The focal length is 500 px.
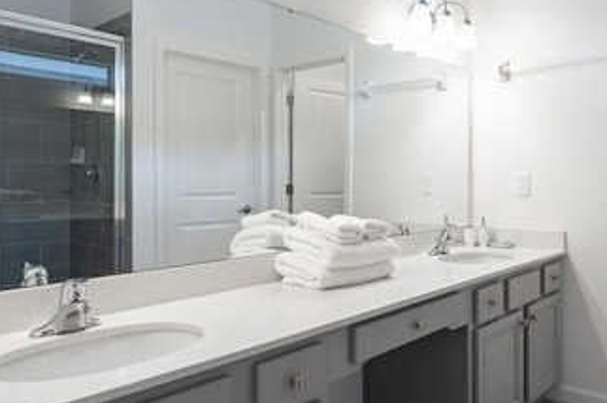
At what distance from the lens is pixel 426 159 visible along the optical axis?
8.25 feet

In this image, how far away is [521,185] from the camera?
7.98 feet

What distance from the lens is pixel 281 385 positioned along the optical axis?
1.20 meters

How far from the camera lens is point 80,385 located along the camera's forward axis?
0.99 metres

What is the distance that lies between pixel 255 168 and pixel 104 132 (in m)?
0.47

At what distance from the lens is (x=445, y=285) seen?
1.63 metres

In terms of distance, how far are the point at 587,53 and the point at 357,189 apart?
130 cm

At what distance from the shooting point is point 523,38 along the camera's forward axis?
241cm

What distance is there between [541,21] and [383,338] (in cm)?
187

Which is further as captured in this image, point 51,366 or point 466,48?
point 466,48

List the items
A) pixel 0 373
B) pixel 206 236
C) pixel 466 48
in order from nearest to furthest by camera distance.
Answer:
1. pixel 0 373
2. pixel 206 236
3. pixel 466 48

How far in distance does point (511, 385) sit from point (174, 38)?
1823mm

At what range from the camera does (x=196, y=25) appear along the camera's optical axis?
1659 mm

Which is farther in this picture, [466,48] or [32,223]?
[466,48]

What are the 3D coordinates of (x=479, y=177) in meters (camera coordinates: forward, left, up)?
(2.63, -0.99, 0.13)

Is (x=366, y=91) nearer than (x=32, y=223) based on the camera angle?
No

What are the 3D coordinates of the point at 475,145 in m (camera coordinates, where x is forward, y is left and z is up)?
(2.64, -0.97, 0.31)

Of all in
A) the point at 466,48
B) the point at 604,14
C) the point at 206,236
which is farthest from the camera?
the point at 466,48

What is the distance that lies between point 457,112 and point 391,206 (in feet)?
2.38

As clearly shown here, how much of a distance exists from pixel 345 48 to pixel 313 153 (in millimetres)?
507

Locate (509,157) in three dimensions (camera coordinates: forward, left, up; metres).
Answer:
(2.48, -1.11, 0.24)

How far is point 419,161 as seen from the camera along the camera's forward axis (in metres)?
2.48

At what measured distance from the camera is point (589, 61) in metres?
2.13
